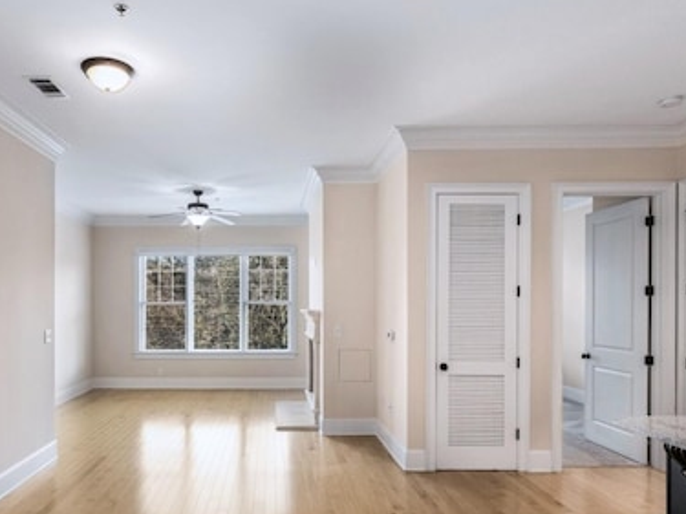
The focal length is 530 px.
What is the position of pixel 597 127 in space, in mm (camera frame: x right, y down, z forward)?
(1985, -1010, 4785)

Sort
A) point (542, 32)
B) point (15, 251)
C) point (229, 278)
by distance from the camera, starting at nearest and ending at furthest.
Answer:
1. point (542, 32)
2. point (15, 251)
3. point (229, 278)

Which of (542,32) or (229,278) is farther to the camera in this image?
(229,278)

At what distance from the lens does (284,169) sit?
227 inches

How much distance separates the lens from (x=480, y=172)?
187 inches

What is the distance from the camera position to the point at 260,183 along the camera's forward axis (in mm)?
6400

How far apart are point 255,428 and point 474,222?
3.20 m

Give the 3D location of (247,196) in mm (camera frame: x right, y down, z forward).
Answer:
(-1310, -795, 7101)

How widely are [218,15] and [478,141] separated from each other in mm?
2677

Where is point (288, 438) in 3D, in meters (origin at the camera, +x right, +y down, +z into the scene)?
(-0.59, 1.92, 5.41)

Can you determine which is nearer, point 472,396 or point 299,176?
point 472,396

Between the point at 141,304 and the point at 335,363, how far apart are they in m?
4.35

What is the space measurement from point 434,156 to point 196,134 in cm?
200

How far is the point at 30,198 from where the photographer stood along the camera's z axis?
4.05 meters

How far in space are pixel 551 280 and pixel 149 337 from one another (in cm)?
629

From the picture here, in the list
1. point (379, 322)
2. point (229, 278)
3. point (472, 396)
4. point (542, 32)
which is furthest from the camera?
point (229, 278)

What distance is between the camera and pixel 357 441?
5354 mm

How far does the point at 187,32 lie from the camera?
2.83 m

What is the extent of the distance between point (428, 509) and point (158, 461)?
2.36m

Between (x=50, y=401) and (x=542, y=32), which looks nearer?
(x=542, y=32)

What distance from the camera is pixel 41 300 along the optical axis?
4165 millimetres

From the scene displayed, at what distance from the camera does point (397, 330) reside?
4.88m

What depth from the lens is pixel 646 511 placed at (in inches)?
151
